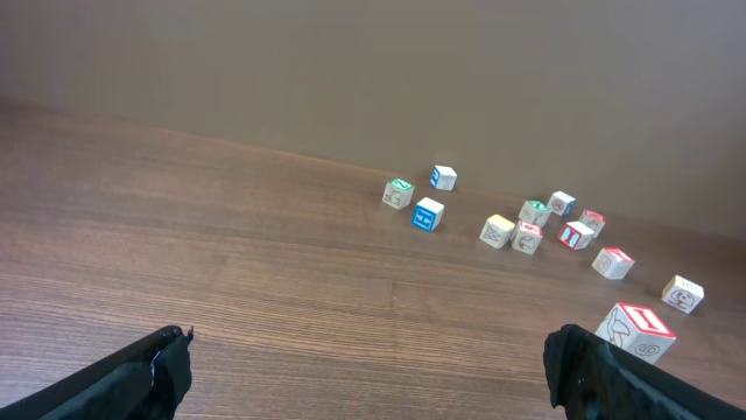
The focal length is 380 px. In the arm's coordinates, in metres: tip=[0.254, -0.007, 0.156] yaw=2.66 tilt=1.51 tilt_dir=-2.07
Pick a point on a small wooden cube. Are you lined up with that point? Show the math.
Small wooden cube: at (633, 328)
Spot straight below the gripper: below the image
Offset right in the image ≈ 0.217 m
Offset up in the image ≈ 0.131 m
Image right, in the arm's axes = (cos(yaw), sin(yaw)) = (cos(2.66), sin(2.66)) = (-0.886, 0.463)
Image up, in the arm's axes = (-sin(yaw), cos(yaw)) = (-0.463, -0.886)
Move = offset right · image right + offset up · image up = 0.217 · (-0.886, 0.463) + 0.131 · (-0.463, -0.886) = (-0.253, -0.016) m
Goal = tip + move = (0.254, -0.007) + (-0.253, -0.016) = (0.001, -0.023) m
Length of the move = √((-0.253)² + (-0.016)²) = 0.254 m
Lined up (within 0.02 m)? 0.254 ≥ 0.02, so no
